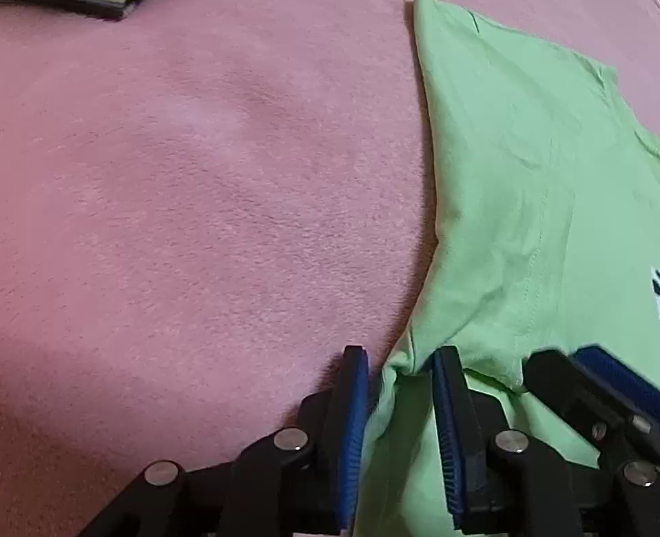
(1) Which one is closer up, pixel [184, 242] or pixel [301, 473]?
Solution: Pixel [301, 473] is closest.
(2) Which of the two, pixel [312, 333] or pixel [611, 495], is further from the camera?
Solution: Pixel [312, 333] is further.
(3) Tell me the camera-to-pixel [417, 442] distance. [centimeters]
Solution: Roughly 11.5 cm from the viewpoint.
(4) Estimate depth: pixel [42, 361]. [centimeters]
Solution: Approximately 9.0 cm.
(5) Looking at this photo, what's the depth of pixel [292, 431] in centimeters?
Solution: Its depth is about 8.2 cm.
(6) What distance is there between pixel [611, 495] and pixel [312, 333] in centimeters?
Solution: 8.4 cm or so.
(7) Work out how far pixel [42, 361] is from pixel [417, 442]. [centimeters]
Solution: About 10.6 cm, straight-line.
